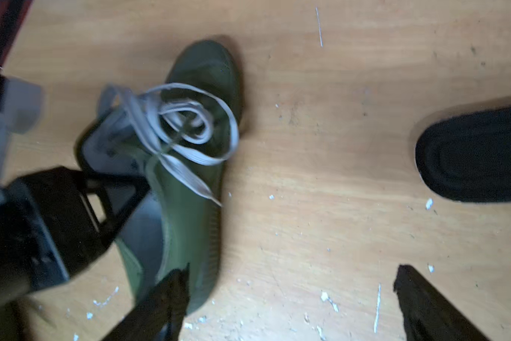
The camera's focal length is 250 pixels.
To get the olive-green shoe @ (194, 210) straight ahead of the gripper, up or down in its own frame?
Move the gripper down.
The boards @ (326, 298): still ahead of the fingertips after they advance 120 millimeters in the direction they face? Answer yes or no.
no
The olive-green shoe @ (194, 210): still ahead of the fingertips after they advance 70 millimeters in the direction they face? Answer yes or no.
yes
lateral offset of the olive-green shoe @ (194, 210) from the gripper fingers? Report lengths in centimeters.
Around 7.8 centimeters left.
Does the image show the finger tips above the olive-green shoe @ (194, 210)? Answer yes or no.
No.
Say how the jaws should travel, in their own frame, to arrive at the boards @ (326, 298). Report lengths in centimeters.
Shift 3.4 centimeters right, 11.6 centimeters down and 6.9 centimeters forward.
